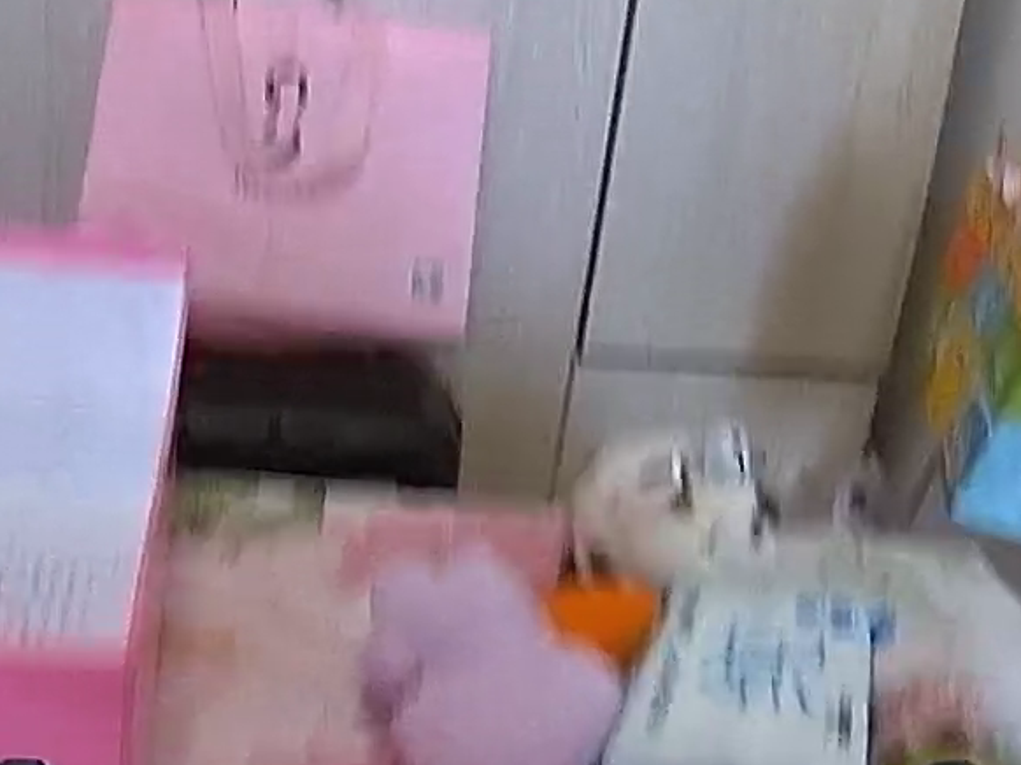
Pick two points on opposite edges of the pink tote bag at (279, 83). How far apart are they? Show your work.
True span ≈ 30.7 cm
Opposite edges: (105, 66), (487, 104)
Span in the image = √((487 − 105)² + (104 − 66)²) = 384 px
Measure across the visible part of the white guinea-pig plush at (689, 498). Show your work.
True span ≈ 7.1 cm
Opposite edges: (574, 539), (754, 476)
Span in the image = √((754 − 574)² + (539 − 476)²) = 191 px
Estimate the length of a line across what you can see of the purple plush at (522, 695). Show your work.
True span ≈ 7.3 cm
Opposite edges: (388, 732), (617, 670)
Span in the image = √((617 − 388)² + (732 − 670)²) = 237 px
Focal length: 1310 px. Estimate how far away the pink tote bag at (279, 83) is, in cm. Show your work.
Depth = focal length × true span ÷ span in the image = 1310 × 30.7 ÷ 384 = 104.7 cm
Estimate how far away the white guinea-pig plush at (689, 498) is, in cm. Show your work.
Depth = focal length × true span ÷ span in the image = 1310 × 7.1 ÷ 191 = 48.7 cm
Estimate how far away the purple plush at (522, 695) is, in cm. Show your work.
Depth = focal length × true span ÷ span in the image = 1310 × 7.3 ÷ 237 = 40.4 cm
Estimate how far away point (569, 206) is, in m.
1.18
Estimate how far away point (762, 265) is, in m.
1.25
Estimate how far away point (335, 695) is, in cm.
43.1
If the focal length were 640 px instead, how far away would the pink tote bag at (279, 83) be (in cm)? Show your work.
Depth = focal length × true span ÷ span in the image = 640 × 30.7 ÷ 384 = 51.2 cm
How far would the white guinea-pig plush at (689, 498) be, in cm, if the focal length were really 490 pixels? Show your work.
Depth = focal length × true span ÷ span in the image = 490 × 7.1 ÷ 191 = 18.2 cm
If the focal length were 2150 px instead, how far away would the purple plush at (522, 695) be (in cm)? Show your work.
Depth = focal length × true span ÷ span in the image = 2150 × 7.3 ÷ 237 = 66.2 cm
